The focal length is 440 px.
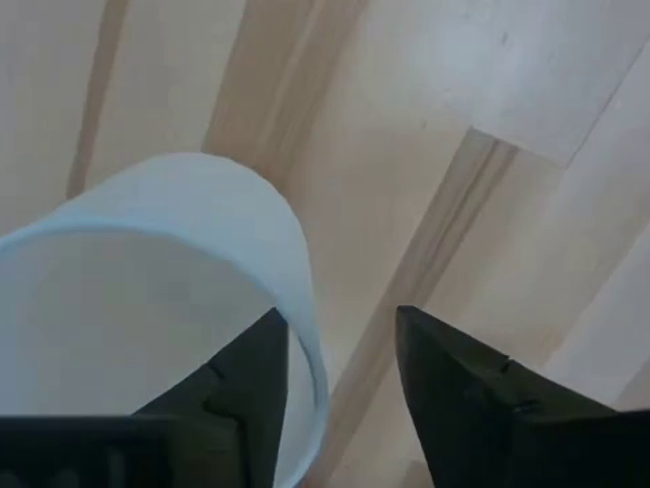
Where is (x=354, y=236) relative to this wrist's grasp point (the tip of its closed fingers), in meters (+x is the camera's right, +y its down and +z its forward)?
(0.008, -0.022, 0.073)

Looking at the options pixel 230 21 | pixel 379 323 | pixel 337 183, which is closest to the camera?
pixel 230 21

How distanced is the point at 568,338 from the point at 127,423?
0.218 metres

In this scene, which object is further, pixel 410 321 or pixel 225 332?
pixel 225 332

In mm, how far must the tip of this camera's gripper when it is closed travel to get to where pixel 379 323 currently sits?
93

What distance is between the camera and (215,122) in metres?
0.162

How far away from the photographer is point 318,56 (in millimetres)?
157

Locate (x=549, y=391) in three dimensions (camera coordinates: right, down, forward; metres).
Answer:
(0.033, 0.022, 0.067)

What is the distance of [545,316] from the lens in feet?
0.667

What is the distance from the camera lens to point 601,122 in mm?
173

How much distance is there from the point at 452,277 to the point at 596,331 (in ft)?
0.250

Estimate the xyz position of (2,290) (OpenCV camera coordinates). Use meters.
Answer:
(-0.075, 0.011, 0.096)

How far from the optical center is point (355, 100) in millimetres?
163

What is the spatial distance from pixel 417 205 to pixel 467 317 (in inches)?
2.34

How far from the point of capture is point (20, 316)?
10.5 centimetres

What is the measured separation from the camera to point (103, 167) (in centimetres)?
16.4

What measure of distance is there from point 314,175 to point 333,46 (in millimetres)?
47

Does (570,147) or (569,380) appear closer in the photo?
(570,147)

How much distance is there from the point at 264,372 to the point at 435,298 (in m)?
0.136

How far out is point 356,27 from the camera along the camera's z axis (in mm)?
154

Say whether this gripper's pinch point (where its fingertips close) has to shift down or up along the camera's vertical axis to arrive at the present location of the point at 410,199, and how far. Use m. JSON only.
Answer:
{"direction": "up", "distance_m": 0.037}

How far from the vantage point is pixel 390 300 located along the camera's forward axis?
7.66 inches

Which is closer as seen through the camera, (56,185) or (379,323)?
(56,185)

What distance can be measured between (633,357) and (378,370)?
12.1 centimetres

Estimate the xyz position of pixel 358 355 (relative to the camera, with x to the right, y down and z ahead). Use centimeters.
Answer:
(1.5, 5.2, 20.4)

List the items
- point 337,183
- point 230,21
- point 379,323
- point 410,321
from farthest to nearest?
point 379,323 → point 337,183 → point 230,21 → point 410,321

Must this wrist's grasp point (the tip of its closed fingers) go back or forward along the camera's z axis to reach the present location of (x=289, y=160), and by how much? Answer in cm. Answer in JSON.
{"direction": "forward", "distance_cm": 6.0}
